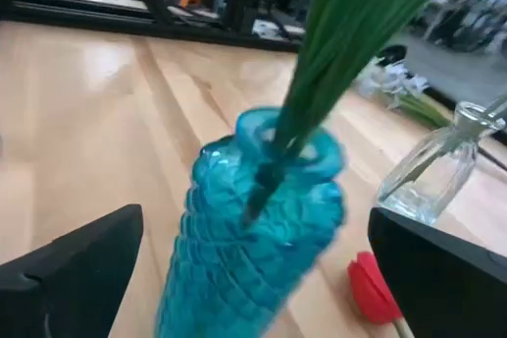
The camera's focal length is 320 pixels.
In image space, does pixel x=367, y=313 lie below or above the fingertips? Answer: below
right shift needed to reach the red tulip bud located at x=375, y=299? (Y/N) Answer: Y
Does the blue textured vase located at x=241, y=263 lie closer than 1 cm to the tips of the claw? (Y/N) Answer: N
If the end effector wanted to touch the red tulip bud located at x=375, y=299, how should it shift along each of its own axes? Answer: right 7.9 cm / down 8.9 cm / forward 5.5 cm
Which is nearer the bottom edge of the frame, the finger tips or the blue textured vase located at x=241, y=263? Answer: the blue textured vase located at x=241, y=263
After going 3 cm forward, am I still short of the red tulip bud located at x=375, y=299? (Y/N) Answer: Y
